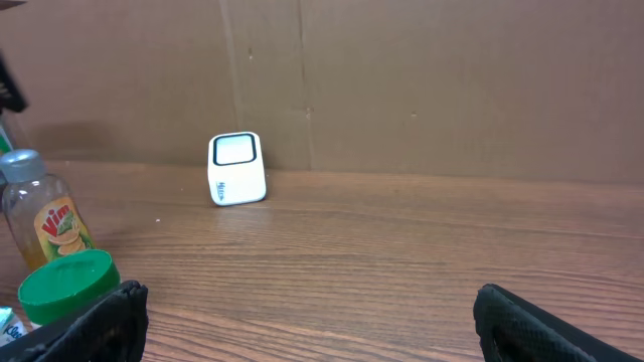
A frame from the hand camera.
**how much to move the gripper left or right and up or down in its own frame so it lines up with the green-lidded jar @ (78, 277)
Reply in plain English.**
Shift 20.0 centimeters left and 11.4 centimeters down.

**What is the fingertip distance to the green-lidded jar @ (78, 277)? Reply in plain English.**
It's 26.9 centimeters.

